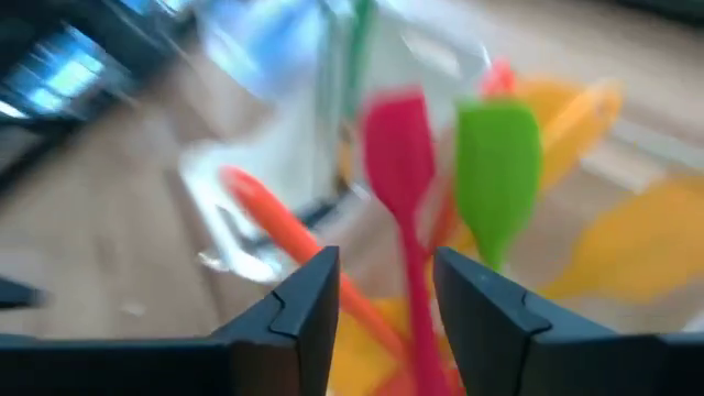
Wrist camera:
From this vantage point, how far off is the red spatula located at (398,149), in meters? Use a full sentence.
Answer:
The distance from the camera to the red spatula located at (398,149) is 0.165 m.
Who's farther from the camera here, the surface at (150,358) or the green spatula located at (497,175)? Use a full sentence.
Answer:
For the surface at (150,358) versus the green spatula located at (497,175), the deeper object is the green spatula located at (497,175).
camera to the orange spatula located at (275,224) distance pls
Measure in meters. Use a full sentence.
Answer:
The range from the camera to the orange spatula located at (275,224) is 0.176 m.
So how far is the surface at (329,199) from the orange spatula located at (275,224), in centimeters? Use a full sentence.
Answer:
From the surface at (329,199) to the orange spatula located at (275,224) it is 9.8 cm.
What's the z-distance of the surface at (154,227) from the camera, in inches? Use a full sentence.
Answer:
The range from the camera to the surface at (154,227) is 13.9 in.
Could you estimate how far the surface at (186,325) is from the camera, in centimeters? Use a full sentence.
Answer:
The distance between the lens and the surface at (186,325) is 28.7 cm.
